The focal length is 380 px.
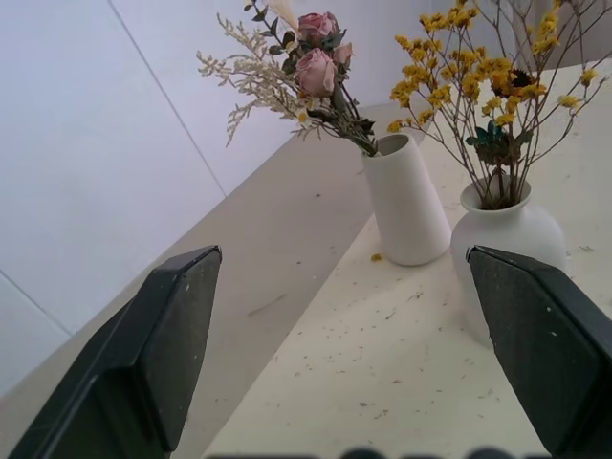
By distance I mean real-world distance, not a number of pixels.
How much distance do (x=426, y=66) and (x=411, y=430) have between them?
28.0 centimetres

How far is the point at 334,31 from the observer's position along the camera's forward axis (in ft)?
1.11

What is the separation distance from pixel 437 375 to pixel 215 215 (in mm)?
557

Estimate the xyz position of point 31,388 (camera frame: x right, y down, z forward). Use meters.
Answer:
(-0.395, 0.224, 0.533)

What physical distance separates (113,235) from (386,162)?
0.49 metres

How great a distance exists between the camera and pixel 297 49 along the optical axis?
1.091 ft

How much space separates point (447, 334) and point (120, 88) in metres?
0.64

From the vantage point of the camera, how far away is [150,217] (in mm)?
690

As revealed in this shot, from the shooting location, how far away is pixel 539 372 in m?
0.07

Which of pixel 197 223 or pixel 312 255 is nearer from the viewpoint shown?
pixel 312 255

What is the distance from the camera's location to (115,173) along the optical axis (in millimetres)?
639

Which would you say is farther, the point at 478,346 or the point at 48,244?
the point at 48,244

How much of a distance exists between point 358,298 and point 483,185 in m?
0.20

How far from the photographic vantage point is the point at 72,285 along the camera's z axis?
1.939 ft

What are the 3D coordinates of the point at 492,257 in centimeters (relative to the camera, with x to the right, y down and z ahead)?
(4.6, 0.6, 9.3)

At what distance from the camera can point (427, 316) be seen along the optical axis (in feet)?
1.21

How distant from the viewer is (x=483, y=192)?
276 millimetres

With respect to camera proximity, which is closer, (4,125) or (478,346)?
(478,346)

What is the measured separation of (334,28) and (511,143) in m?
0.19

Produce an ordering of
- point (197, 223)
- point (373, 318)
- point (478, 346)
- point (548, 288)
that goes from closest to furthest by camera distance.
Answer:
point (548, 288), point (478, 346), point (373, 318), point (197, 223)

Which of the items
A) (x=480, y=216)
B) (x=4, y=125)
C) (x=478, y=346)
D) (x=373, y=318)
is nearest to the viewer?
(x=480, y=216)

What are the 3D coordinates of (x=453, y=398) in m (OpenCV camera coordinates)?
(0.116, 0.132, 0.298)

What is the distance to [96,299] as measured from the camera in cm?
61.9
